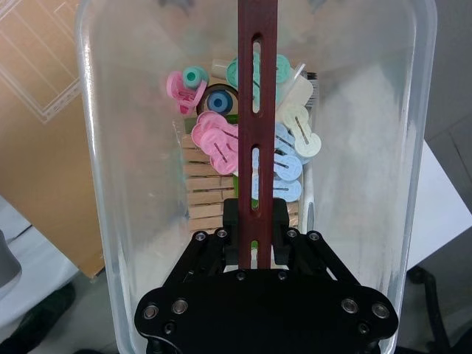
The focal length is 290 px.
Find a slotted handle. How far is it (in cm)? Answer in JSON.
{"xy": [256, 14], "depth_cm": 14.0}
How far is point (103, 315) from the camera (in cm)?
106.8
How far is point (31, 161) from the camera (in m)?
0.434
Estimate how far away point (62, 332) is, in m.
1.077
